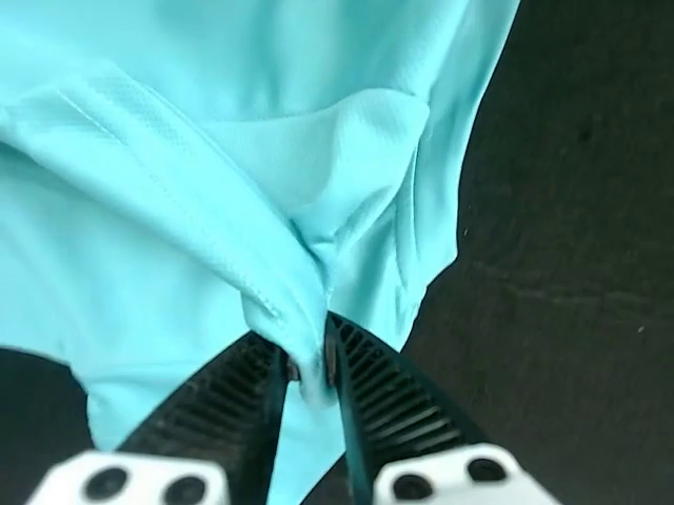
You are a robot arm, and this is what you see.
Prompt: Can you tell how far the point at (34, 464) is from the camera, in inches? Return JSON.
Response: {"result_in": 10.1}

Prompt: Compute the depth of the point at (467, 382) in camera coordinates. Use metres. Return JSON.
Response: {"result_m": 0.233}

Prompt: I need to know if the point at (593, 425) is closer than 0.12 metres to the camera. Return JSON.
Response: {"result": false}

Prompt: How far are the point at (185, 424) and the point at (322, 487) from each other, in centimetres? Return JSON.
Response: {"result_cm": 18.1}

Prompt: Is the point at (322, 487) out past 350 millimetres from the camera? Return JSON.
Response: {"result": false}

